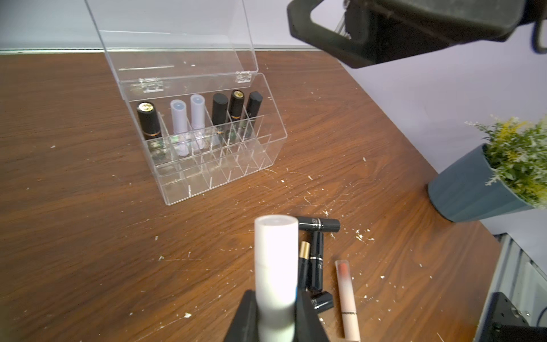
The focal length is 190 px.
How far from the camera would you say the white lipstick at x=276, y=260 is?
Around 7.3 centimeters.
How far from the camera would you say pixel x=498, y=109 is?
Around 42.4 centimeters.
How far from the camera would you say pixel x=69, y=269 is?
Around 19.5 centimeters.
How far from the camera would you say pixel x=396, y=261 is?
Around 33.7 centimeters.
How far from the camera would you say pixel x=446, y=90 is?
Around 47.7 centimeters.
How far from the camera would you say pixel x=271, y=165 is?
Around 34.2 centimeters.
